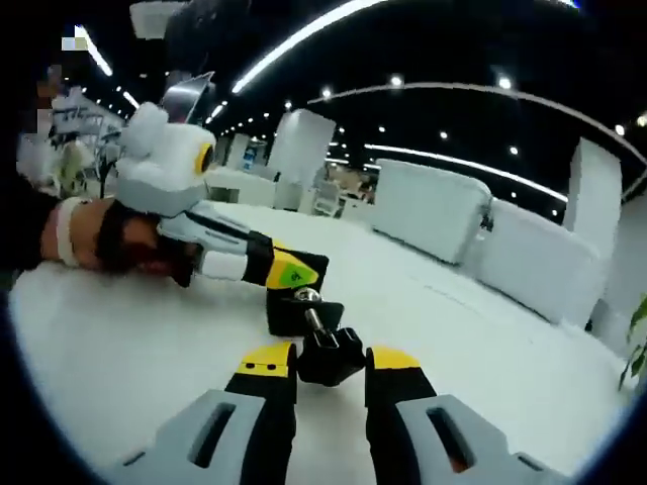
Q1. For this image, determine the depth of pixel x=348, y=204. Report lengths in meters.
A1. Approximately 2.979 meters.

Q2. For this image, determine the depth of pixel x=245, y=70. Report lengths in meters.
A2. Approximately 2.553 meters.

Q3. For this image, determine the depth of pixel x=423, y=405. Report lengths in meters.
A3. Approximately 0.051 meters.

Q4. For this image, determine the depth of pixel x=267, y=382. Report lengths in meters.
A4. Approximately 0.067 meters.

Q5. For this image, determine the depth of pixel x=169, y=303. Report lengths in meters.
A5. Approximately 0.122 meters.

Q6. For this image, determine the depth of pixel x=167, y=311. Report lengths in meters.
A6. Approximately 0.114 meters.

